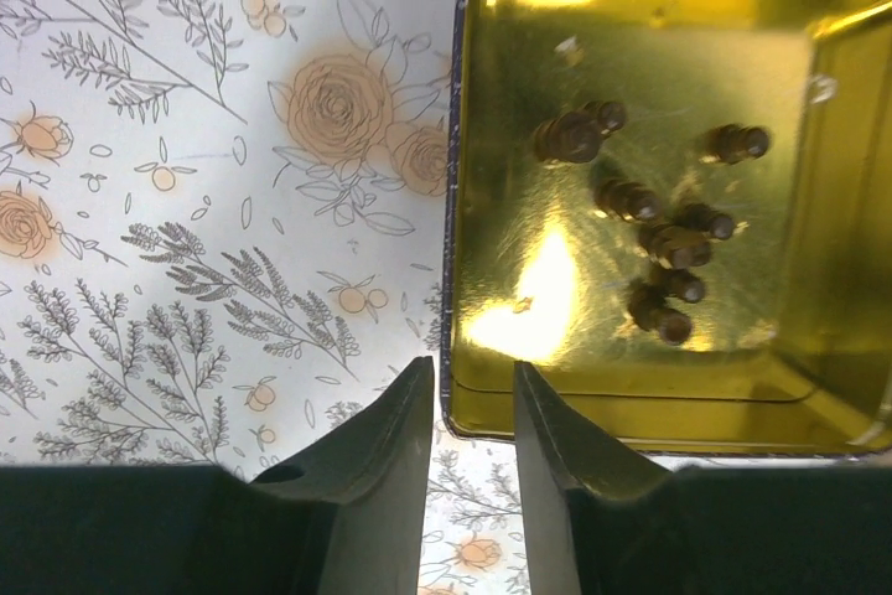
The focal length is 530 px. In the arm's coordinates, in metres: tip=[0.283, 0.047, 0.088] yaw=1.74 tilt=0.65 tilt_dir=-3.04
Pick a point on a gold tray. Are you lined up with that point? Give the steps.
Gold tray: at (865, 77)
Going straight down, the gripper lands at: (468, 306)
Error right in the picture ≈ 0.147 m
Error up in the picture ≈ 0.089 m
Picture right, in the arm's axes = (cos(yaw), sin(yaw)) = (cos(1.74), sin(1.74)) = (-0.168, 0.986)
Picture up, in the arm's axes = (-sin(yaw), cos(yaw)) = (-0.986, -0.168)
Move = error right × picture right + error up × picture up = 0.147 × (-0.168, 0.986) + 0.089 × (-0.986, -0.168) = (-0.112, 0.130) m
New position = tip + move = (0.283, 0.047) + (-0.112, 0.130) = (0.171, 0.177) m
Length of the move = √((-0.112)² + 0.130²) = 0.172 m
Lined up (within 0.02 m)? 0.172 ≥ 0.02, so no
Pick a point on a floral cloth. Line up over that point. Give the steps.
Floral cloth: at (201, 139)
Going straight down, the gripper lands at: (468, 306)
Error right in the picture ≈ -0.106 m
Error up in the picture ≈ 0.068 m
Picture right, in the arm's axes = (cos(yaw), sin(yaw)) = (cos(1.74), sin(1.74)) = (-0.168, 0.986)
Picture up, in the arm's axes = (-sin(yaw), cos(yaw)) = (-0.986, -0.168)
Move = error right × picture right + error up × picture up = -0.106 × (-0.168, 0.986) + 0.068 × (-0.986, -0.168) = (-0.049, -0.116) m
New position = tip + move = (0.283, 0.047) + (-0.049, -0.116) = (0.234, -0.069) m
Length of the move = √((-0.049)² + (-0.116)²) = 0.126 m
Lined up to begin with (within 0.02 m)? 0.126 ≥ 0.02, so no
